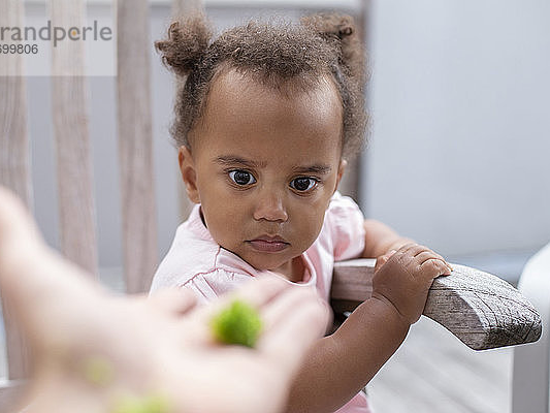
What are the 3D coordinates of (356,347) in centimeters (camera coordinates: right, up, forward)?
(7, -12, 65)

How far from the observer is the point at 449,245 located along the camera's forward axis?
8.12ft

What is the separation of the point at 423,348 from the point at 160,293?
1.71 m

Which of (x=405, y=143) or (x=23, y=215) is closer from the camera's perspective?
(x=23, y=215)

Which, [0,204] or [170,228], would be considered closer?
[0,204]

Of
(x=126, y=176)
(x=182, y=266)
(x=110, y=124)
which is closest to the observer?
(x=182, y=266)

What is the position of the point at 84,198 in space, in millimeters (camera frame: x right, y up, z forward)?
(-283, 11, 1091)

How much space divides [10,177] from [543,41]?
1943mm

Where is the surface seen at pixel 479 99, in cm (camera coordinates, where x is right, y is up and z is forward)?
(66, 35, 240)

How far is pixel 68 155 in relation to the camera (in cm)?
108

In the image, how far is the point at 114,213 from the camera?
7.45ft

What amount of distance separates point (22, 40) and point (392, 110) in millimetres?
1452

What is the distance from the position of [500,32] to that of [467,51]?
0.13 m

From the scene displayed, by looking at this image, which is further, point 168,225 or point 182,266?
point 168,225

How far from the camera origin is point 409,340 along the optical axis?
208cm

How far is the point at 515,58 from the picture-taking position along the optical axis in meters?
2.42

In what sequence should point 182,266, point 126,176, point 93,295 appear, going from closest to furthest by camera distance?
point 93,295 → point 182,266 → point 126,176

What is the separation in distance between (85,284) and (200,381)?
67 millimetres

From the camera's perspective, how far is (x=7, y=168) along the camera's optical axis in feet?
3.46

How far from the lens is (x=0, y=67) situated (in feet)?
3.37

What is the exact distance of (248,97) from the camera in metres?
0.72

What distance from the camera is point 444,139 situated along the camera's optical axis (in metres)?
2.37

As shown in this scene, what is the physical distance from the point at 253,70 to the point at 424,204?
1756mm
